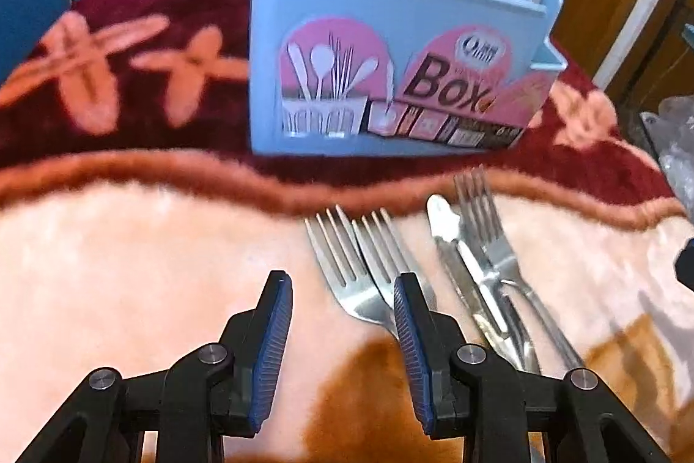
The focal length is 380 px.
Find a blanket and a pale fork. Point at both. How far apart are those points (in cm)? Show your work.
Blanket: at (115, 219), depth ≈ 16.0 cm
Pale fork: at (335, 247), depth ≈ 17.4 cm
Gap across the image ≈ 10.9 cm
Depth gap = 17.4 - 16.0 = 1.4 cm
Total distance = sqrt(gap across the image^2 + depth gap^2) = sqrt(10.9^2 + 1.4^2) = 11.0 cm
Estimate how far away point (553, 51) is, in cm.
21.6
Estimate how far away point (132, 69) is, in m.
0.230
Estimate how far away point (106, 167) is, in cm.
17.6
